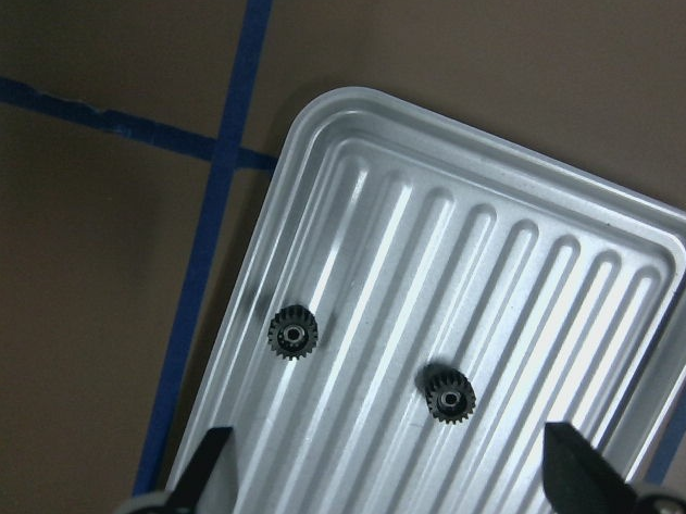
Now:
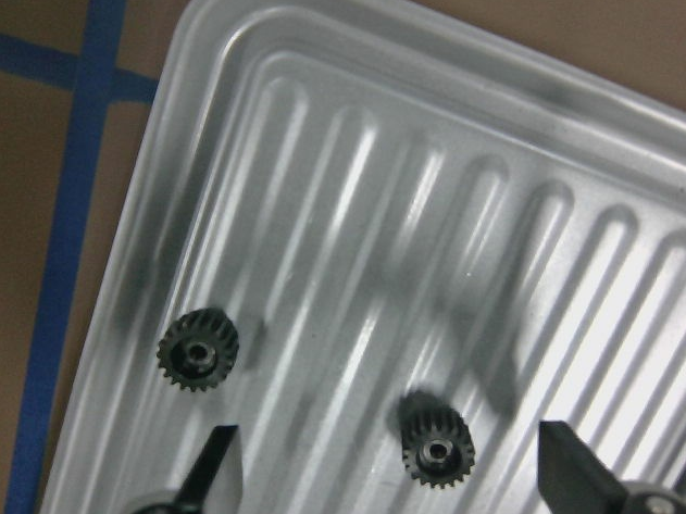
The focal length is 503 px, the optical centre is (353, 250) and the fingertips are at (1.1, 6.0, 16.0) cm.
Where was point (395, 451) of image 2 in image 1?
[420, 402]
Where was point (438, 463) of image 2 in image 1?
[451, 407]
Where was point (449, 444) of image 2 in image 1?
[458, 394]
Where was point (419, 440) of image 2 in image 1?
[438, 391]
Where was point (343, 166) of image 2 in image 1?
[389, 211]
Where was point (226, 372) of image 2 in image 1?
[312, 346]
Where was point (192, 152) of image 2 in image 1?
[291, 202]
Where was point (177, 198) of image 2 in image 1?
[282, 232]
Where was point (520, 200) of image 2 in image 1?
[504, 232]
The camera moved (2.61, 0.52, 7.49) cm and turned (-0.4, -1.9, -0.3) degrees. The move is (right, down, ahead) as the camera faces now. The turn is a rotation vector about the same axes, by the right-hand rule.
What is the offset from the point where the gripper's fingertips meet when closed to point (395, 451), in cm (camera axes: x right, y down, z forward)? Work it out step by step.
Same point in image 1: (420, 402)
Lens distortion: small
Without the rotation = (420, 402) rotated by (0.4, 1.9, 0.3) degrees = (436, 399)
Disparity in y = 399 − 451 = -52 px
Pixels from centre = 399 − 250 = 149 px
Depth = (focal length × move down − pixels from centre × move ahead) ÷ disparity = (503 × 0.52 − 149 × 7.49) ÷ (-52) = (261.56 − 1116.01) ÷ (-52) = -854.45 ÷ (-52) = 16.4 cm
Right of the camera = (x − centre x) × depth ÷ focal length = (395 − 353) × 16.4 ÷ 503 = 1.4 cm
Down from the camera = (y − centre y) × depth ÷ focal length = (451 − 250) × 16.4 ÷ 503 = 6.6 cm
From the fingertips = (right, down, depth) − fingertips = (1.4, 6.6, 16.4) − (1.1, 6.0, 16.0) = (0.3, 0.6, 0.4) cm
Between the fingers? yes
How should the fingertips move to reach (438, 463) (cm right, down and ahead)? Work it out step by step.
Same point in image 1: (451, 407)
Lens distortion: small
Without the rotation = (451, 407) rotated by (0.4, 1.9, 0.3) degrees = (467, 405)
Disparity in y = 405 − 463 = -58 px
Pixels from centre = 405 − 250 = 155 px
Depth = (focal length × move down − pixels from centre × move ahead) ÷ disparity = (503 × 0.52 − 155 × 7.49) ÷ (-58) = (261.56 − 1160.95) ÷ (-58) = -899.39 ÷ (-58) = 15.5 cm
Right of the camera = (x − centre x) × depth ÷ focal length = (438 − 353) × 15.5 ÷ 503 = 2.6 cm
Down from the camera = (y − centre y) × depth ÷ focal length = (463 − 250) × 15.5 ÷ 503 = 6.6 cm
From the fingertips = (right, down, depth) − fingertips = (2.6, 6.6, 15.5) − (1.1, 6.0, 16.0) = (1.5, 0.6, -0.5) cm
Between the fingers? yes
